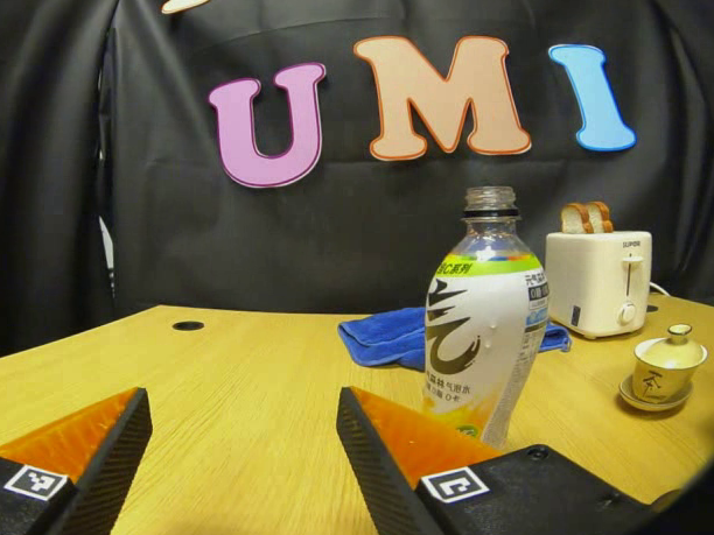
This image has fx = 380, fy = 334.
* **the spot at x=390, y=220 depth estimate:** 0.905 m
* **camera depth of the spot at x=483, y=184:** 0.873 m
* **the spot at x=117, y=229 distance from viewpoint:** 0.916 m
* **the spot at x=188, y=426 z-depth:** 0.315 m
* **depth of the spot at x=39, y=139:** 0.698 m
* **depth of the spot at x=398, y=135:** 0.874 m
